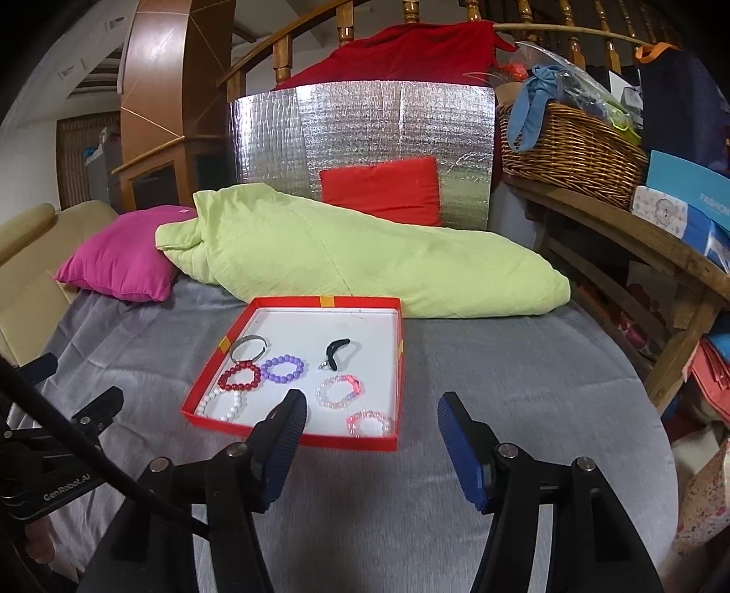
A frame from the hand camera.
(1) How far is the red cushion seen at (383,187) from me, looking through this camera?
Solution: 0.870 metres
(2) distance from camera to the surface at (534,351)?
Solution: 0.393 metres
